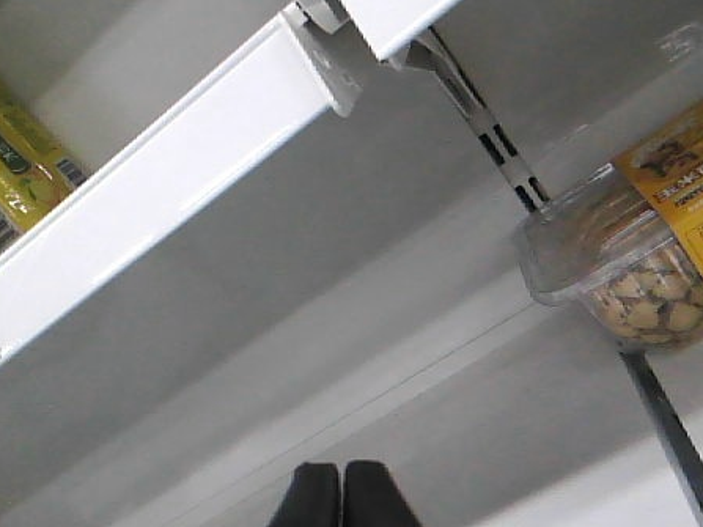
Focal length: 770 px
the yellow label seen at (692, 225) left/right of gripper = Right.
TCP advance needed to reach the yellow label seen at (692, 225) = 318 mm.
